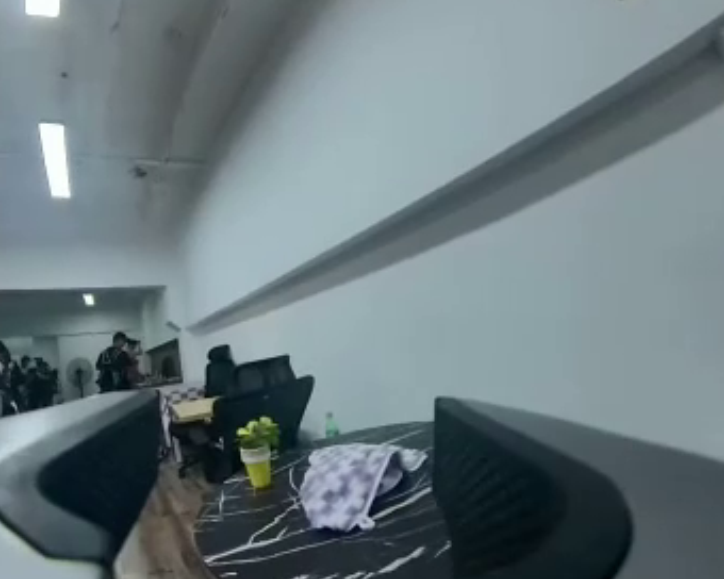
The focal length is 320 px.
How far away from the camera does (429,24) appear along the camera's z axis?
1002 millimetres

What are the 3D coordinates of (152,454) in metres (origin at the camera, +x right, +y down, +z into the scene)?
(-0.053, 0.047, 0.071)

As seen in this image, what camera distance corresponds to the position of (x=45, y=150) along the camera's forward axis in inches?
64.31

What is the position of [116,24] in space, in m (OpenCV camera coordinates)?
(-1.627, -1.818, 1.330)

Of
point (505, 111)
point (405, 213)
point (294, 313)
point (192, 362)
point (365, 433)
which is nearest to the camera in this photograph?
point (505, 111)

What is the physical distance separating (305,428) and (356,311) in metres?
1.01

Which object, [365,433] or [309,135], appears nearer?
[365,433]

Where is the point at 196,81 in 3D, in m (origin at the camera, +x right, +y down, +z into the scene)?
(-1.220, -1.591, 1.920)

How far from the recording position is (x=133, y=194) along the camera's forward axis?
10.394 feet

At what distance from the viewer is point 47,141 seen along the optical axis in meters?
1.56

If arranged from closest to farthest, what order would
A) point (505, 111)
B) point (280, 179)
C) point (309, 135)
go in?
point (505, 111) → point (309, 135) → point (280, 179)

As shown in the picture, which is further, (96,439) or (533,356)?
(533,356)

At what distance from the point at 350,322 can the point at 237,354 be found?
1711 mm

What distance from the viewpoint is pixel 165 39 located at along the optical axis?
5.296 feet

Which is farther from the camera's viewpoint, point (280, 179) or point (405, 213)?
point (280, 179)

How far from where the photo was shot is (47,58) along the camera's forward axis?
1.28m

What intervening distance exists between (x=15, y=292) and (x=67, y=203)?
1.34 meters

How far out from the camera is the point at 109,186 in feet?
9.36

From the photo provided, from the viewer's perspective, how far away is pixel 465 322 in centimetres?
126.9

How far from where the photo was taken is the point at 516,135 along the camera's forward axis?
0.89 metres

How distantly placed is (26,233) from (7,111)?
170.3 centimetres

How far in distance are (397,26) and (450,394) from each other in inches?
60.90

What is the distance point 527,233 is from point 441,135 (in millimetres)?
445
